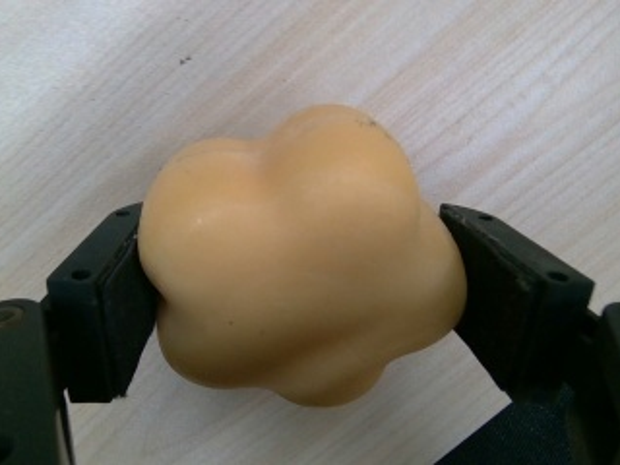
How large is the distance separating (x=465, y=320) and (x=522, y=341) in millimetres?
17

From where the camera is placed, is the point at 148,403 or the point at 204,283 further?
the point at 148,403

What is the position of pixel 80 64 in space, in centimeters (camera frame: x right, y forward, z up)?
(-6.1, 10.7, 4.5)

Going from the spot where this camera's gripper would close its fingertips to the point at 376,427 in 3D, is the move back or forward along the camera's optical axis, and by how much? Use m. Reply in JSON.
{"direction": "forward", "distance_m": 0.026}

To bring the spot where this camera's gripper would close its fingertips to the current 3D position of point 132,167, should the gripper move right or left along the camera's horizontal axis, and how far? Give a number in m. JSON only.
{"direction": "left", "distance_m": 0.049}

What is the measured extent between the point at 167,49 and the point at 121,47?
0.48 inches

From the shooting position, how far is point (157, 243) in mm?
73

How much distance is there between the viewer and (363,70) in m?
0.119

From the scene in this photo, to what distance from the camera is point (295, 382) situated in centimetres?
8.4

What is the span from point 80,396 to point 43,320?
0.016 meters

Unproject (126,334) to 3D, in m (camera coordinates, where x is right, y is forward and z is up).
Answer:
(-0.033, 0.074, -0.019)

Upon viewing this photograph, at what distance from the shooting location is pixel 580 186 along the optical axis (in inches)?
5.28

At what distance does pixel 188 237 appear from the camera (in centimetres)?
7.1

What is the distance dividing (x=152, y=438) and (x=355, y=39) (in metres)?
0.133

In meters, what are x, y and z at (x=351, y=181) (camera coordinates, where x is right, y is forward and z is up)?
(0.007, 0.069, 0.008)

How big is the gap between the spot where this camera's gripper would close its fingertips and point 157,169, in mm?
47

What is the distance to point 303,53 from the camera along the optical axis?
0.115 metres

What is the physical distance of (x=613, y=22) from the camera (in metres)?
0.127

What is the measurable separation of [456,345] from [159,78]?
119 mm

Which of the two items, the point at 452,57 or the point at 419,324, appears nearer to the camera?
the point at 419,324

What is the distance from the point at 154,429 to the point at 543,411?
13.4 cm

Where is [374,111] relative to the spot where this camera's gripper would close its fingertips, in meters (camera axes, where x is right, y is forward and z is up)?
(0.018, 0.009, 0.036)

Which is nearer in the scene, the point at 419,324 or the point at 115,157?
the point at 419,324

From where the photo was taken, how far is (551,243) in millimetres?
136

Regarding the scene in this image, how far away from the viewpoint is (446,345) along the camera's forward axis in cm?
13.6
